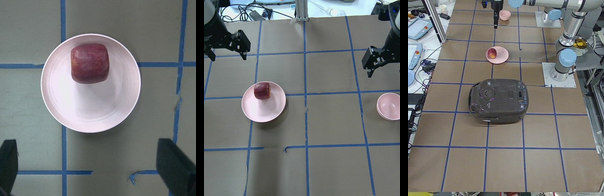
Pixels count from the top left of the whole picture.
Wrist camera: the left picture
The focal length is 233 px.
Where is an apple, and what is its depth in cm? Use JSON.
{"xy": [90, 62], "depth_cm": 39.7}
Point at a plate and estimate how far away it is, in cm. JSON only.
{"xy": [90, 110], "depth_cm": 48.7}
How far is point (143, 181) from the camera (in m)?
0.519
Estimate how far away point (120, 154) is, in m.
0.509
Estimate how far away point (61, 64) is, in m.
0.471
